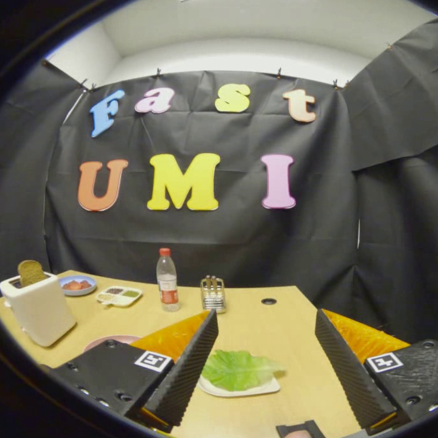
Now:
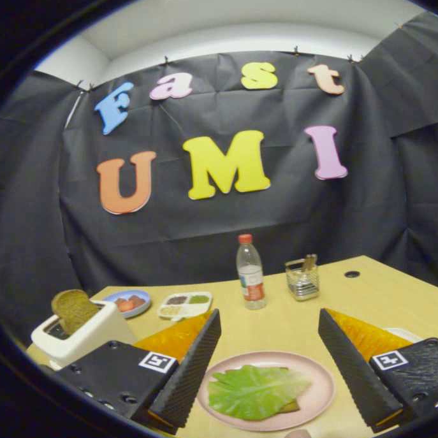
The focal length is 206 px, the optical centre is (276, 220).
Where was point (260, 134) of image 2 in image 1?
[217, 158]
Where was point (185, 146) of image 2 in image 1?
[151, 160]
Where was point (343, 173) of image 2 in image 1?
[290, 204]
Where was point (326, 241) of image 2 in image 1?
[266, 267]
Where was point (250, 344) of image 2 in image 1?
[140, 335]
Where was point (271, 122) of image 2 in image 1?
[232, 147]
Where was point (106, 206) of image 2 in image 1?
[81, 202]
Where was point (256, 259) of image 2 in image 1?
[172, 270]
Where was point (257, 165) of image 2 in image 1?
[209, 187]
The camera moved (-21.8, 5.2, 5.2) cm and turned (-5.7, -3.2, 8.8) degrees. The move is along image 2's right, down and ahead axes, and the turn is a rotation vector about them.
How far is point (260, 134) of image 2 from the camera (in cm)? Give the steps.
Match in image 1: (217, 158)
Lens distortion: too large to triangulate
Depth by eye: about 88.7 cm
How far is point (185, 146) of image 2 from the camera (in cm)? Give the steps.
Match in image 1: (151, 160)
Lens distortion: too large to triangulate
Depth by eye: about 82.2 cm
